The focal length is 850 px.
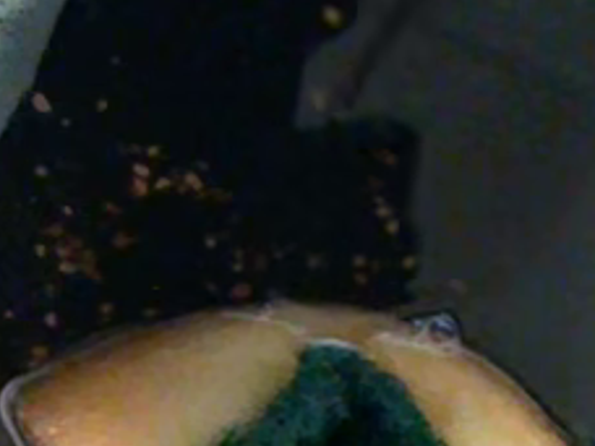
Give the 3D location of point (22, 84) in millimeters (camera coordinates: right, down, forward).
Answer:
(-23, -11, 70)

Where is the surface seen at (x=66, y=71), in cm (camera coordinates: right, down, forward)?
(-1.9, -1.2, 7.1)

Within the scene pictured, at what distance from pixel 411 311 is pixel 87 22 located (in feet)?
0.13

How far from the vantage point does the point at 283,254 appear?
0.259 feet

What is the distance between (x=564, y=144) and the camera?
0.08 meters

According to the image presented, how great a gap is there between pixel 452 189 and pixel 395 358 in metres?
0.02

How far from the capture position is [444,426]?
80 mm

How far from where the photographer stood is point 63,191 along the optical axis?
7.4 centimetres

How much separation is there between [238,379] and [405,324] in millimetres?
18

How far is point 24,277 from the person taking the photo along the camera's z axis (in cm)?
7.6

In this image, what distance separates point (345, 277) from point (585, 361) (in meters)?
0.03

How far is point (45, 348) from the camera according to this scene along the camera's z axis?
0.08m

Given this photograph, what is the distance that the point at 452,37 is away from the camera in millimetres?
74

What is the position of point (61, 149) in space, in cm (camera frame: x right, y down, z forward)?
(-2.0, -0.6, 7.3)

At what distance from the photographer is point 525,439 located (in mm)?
84

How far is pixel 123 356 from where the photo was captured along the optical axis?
0.257 ft

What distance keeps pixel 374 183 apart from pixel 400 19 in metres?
0.01
